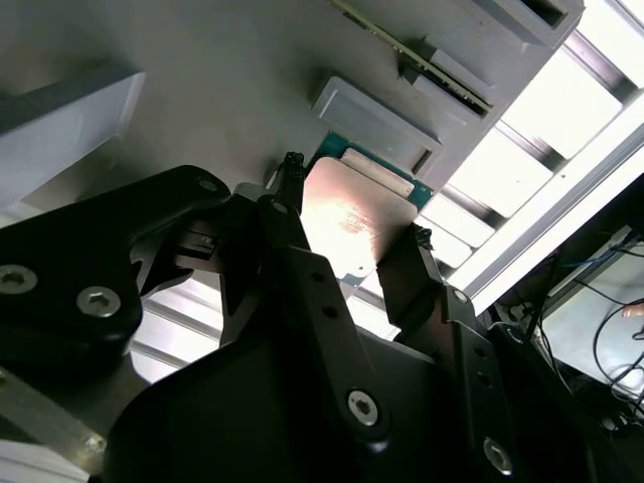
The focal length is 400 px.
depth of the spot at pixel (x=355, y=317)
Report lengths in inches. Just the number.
9.9

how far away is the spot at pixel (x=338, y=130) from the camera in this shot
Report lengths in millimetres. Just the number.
179

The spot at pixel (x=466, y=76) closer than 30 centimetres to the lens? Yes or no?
Yes.

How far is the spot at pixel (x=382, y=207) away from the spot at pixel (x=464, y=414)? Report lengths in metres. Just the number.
0.083

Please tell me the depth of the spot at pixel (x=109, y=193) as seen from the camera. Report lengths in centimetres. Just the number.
8.7

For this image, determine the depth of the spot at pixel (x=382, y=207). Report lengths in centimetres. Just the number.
14.2

